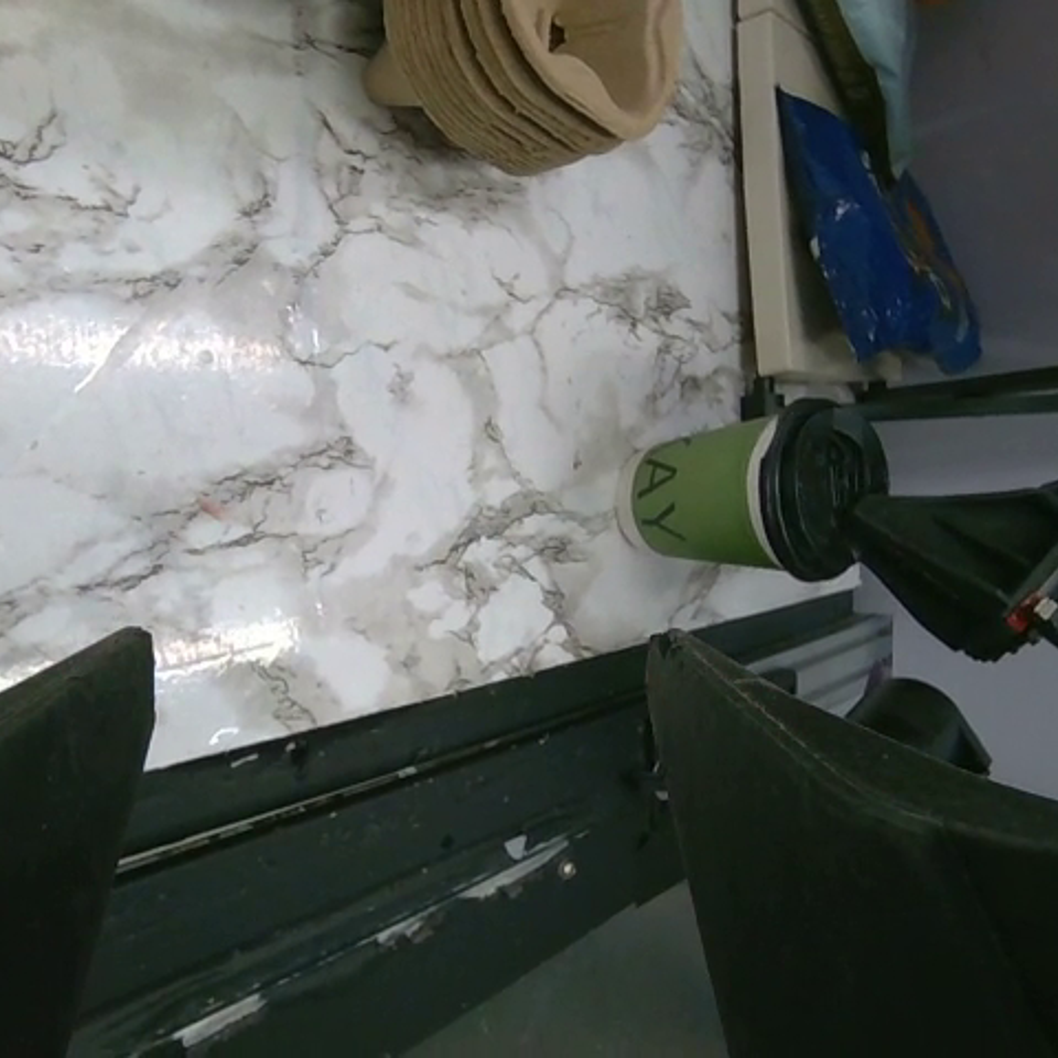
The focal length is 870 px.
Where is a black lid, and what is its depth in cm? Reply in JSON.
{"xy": [825, 461], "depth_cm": 41.9}
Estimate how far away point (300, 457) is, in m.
0.341
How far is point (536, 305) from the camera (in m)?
0.437
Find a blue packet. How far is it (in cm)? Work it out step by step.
Location: (895, 285)
Endpoints: (818, 105), (924, 353)
Size in the image = √((924 - 818)² + (353 - 105)²) = 270 px
Real size ≈ 18.2 cm
Distance = focal length × real size / size in the image = 870 × 18.2 / 270 = 58.6 cm
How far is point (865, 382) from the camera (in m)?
0.708
